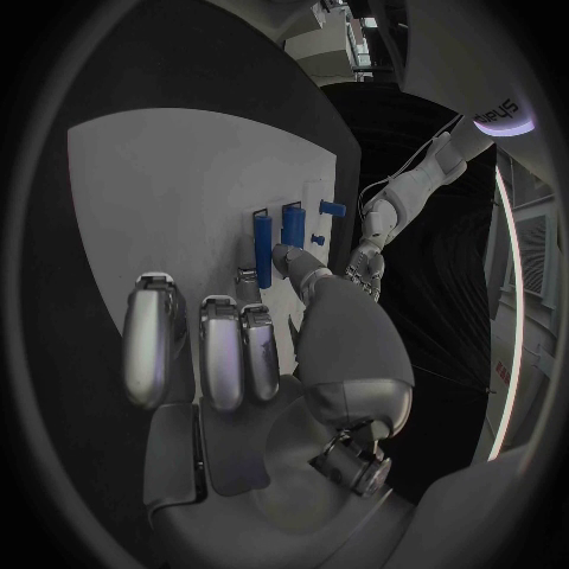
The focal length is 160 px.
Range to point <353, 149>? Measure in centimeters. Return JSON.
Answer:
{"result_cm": 44.5}
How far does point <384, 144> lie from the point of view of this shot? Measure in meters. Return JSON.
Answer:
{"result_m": 0.876}
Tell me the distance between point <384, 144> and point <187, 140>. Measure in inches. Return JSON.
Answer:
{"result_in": 55.1}
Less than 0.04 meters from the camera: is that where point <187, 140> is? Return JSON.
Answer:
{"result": false}
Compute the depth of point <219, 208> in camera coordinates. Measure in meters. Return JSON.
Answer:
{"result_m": 0.119}
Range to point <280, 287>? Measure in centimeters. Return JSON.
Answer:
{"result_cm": 23.4}
